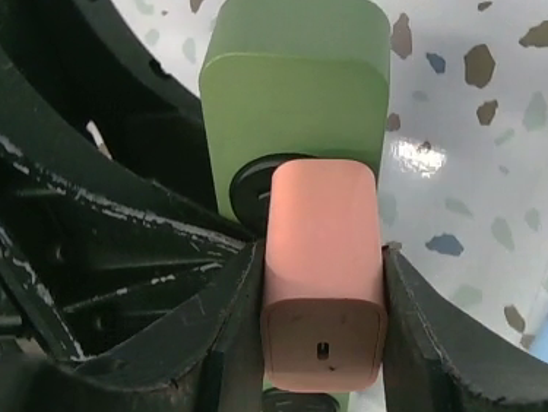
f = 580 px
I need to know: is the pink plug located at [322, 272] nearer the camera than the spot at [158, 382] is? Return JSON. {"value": false}
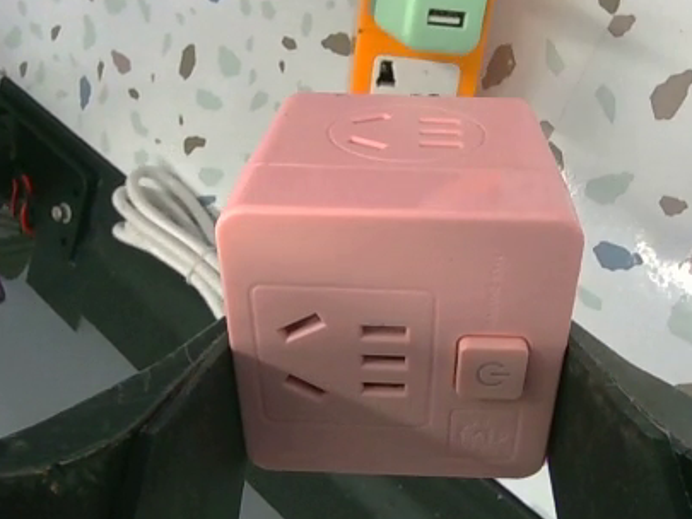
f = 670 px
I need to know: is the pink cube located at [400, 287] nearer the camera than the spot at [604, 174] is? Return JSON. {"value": true}
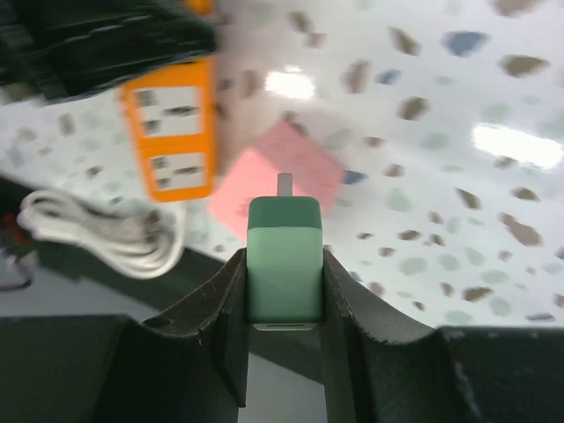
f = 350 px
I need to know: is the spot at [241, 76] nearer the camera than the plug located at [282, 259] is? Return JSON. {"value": false}
